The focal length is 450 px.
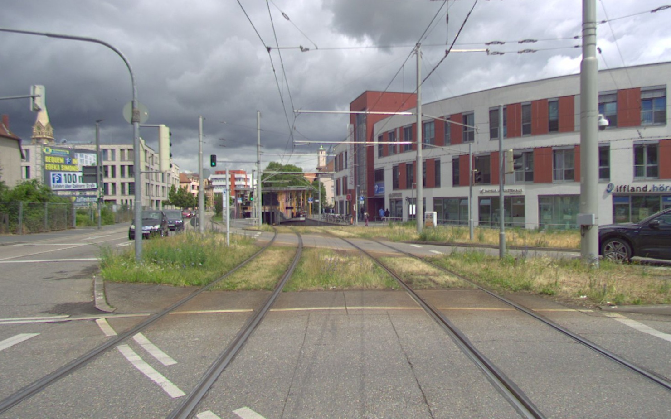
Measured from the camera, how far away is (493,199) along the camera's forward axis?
40.8 metres

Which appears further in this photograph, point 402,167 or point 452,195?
point 402,167

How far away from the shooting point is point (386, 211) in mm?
54170

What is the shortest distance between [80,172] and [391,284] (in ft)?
140

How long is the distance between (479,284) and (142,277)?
7.22 metres

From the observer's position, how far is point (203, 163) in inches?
1006

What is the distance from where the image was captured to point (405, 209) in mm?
50154

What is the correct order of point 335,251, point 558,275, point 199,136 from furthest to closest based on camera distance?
point 199,136, point 335,251, point 558,275

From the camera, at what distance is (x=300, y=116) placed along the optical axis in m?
23.9

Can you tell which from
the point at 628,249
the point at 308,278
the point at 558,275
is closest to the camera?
the point at 558,275

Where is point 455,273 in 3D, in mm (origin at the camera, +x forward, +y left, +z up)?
(12088, -3221, -1653)

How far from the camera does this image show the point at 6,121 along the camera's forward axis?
59282 millimetres

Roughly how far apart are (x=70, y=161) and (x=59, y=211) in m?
12.0

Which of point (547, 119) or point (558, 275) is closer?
point (558, 275)

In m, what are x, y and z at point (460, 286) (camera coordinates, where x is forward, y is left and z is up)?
(10.10, -2.80, -1.66)

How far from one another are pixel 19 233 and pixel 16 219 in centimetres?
106

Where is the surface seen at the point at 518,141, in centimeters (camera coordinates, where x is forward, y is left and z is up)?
(3914, -1588, 576)

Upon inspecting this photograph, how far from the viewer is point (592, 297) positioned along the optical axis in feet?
26.2

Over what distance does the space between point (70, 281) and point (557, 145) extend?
121 ft

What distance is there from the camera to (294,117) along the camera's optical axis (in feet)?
78.0

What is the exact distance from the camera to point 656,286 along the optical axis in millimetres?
9267

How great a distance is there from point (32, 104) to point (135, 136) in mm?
10111

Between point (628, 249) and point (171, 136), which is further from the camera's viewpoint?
point (628, 249)
